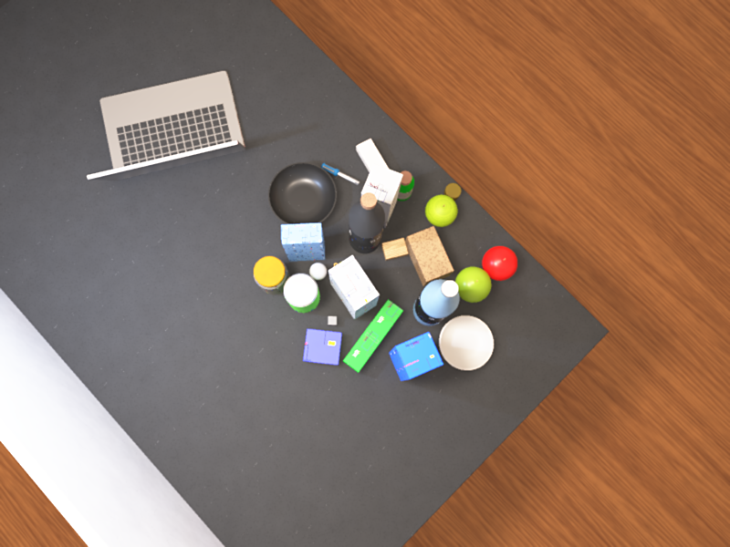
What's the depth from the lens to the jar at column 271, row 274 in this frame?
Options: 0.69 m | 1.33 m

1.33 m

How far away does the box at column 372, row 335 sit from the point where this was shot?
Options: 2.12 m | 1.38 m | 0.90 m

1.38 m

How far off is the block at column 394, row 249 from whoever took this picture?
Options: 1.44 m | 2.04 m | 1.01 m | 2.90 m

1.44 m

